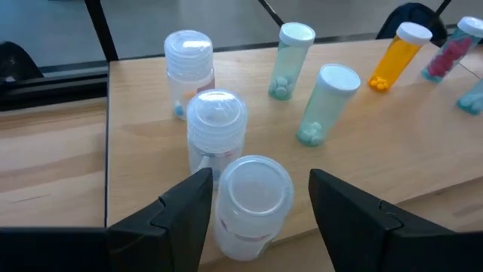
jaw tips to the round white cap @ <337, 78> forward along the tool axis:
6 cm
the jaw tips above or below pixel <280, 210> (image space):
above
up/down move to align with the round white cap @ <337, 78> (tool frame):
4 cm up
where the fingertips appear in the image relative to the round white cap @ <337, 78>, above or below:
below
